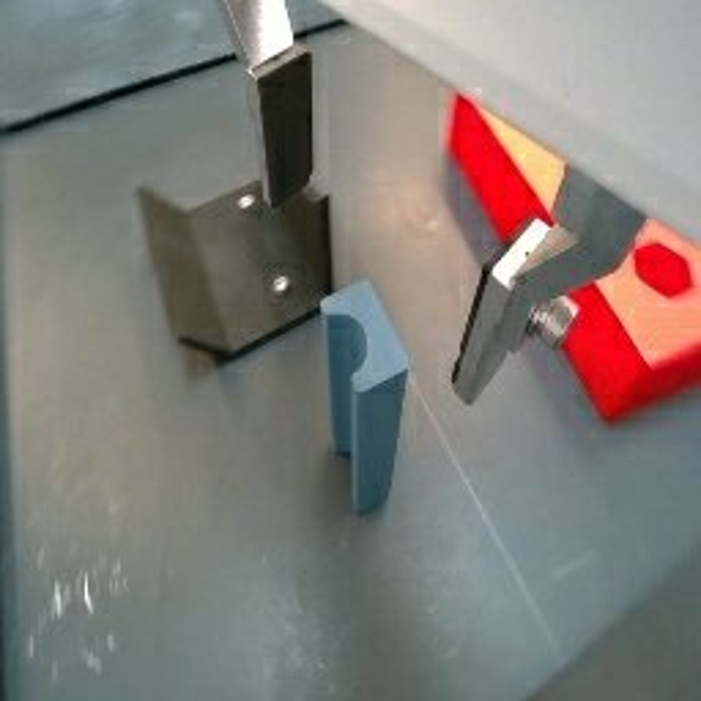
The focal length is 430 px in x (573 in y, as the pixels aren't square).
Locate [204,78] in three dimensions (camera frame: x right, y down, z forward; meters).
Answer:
(-0.146, -0.218, 0.449)

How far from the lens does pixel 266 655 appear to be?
0.21 meters

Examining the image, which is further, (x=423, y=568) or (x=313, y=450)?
(x=313, y=450)

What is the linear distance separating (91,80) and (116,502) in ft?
1.12

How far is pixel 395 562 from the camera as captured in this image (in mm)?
231

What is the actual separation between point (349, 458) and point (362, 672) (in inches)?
3.38

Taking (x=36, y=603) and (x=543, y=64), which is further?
(x=36, y=603)

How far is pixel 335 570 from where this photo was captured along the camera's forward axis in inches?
9.07

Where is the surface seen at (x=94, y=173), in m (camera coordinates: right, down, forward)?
(-0.223, -0.121, 0.382)

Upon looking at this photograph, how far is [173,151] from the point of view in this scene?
15.50 inches

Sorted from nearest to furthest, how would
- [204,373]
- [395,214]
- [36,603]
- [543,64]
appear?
[543,64] → [36,603] → [204,373] → [395,214]

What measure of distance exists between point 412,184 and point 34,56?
37.3 cm

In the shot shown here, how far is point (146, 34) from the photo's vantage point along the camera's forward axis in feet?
1.42

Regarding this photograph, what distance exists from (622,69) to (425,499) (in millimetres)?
210

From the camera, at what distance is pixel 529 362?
28.6 cm

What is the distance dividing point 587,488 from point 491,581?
0.07 meters

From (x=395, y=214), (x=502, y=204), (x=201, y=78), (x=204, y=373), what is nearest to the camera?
(x=204, y=373)

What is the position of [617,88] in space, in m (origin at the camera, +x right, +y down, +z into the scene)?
(0.038, -0.028, 0.059)

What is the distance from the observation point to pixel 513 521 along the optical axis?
240 mm

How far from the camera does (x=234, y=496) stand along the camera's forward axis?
0.819 feet

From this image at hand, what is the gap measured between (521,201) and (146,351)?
0.28 m

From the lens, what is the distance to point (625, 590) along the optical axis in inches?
8.77
